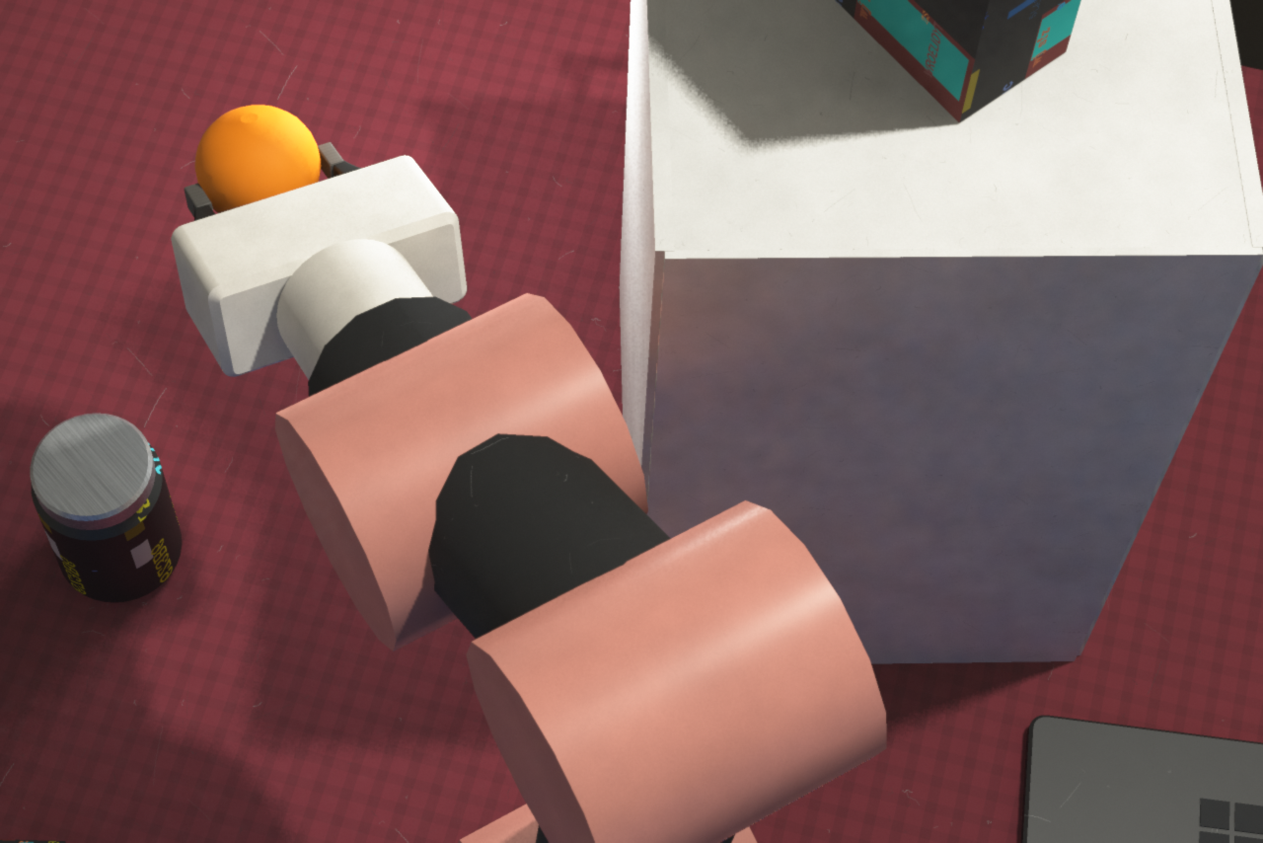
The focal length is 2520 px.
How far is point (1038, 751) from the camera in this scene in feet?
4.553

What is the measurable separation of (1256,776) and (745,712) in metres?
0.594

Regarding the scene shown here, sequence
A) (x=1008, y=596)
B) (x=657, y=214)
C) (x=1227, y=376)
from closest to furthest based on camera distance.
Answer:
(x=657, y=214) < (x=1008, y=596) < (x=1227, y=376)

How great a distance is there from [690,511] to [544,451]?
26.9cm

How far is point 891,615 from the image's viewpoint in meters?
1.364

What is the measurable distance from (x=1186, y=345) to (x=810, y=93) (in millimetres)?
202

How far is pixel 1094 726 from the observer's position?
4.579ft

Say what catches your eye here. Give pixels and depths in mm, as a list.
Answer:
- jar (106, 507): 1338 mm

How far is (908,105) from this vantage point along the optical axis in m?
1.077

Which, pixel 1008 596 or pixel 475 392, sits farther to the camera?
pixel 1008 596

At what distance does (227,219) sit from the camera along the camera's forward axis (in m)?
1.142

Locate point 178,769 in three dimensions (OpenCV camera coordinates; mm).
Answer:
(-249, 191, 1383)

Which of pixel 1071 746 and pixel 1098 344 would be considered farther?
pixel 1071 746

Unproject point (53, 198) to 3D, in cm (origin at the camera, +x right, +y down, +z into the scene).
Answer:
(-35.7, -13.8, 155.6)

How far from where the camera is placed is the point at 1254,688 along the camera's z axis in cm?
142.2

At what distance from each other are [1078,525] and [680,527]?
202 millimetres

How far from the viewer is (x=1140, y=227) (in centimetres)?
105.0

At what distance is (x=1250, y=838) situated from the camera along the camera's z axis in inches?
53.78
